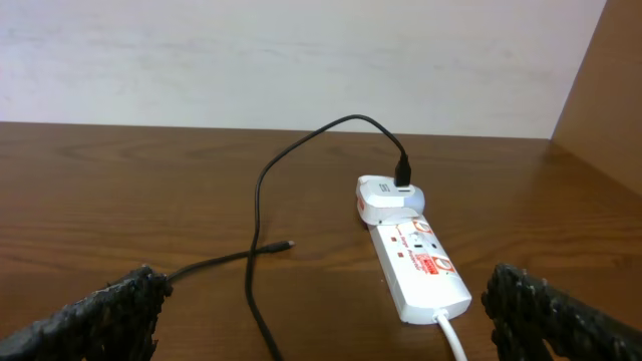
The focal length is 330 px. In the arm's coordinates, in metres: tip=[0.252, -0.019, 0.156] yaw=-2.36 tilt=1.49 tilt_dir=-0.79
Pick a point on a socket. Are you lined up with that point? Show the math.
Socket: pixel (420, 265)
Spot straight below the gripper: below the image
Gap right in the image ≈ 0.096 m
Gap up in the image ≈ 0.152 m
Image right, in the arm's axes = (cos(yaw), sin(yaw)) = (cos(-2.36), sin(-2.36)) = (-0.710, -0.704)
Image up, in the arm's axes = (-sin(yaw), cos(yaw)) = (0.704, -0.710)
Move = gap right × image right + gap up × image up = 0.096 × (-0.710, -0.704) + 0.152 × (0.704, -0.710) = (0.039, -0.176) m
New position = tip + move = (0.252, -0.019) + (0.039, -0.176) = (0.291, -0.195) m
Length of the move = √(0.039² + (-0.176)²) = 0.180 m
Lined up (within 0.02 m)? 0.180 ≥ 0.02, so no
